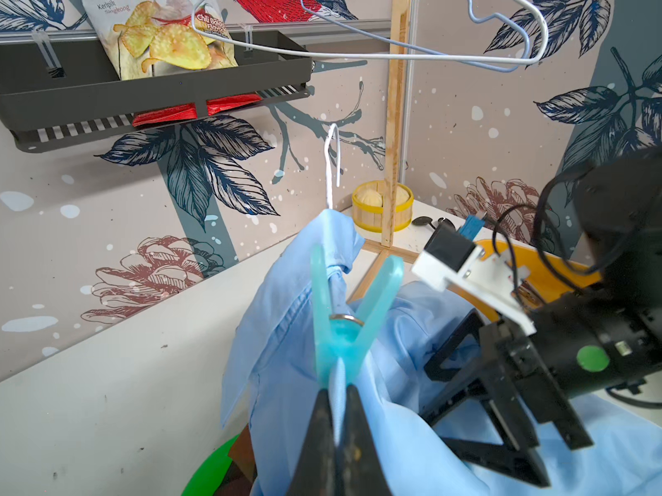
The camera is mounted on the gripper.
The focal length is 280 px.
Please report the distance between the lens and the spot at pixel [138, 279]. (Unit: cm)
The spot at pixel [138, 279] sits about 57.4 centimetres away.

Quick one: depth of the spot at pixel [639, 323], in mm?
Maybe 165 millimetres.

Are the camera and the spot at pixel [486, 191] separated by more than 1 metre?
no

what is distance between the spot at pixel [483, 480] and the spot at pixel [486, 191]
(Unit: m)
They're about 0.709 metres apart.

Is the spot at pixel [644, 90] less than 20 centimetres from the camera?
no

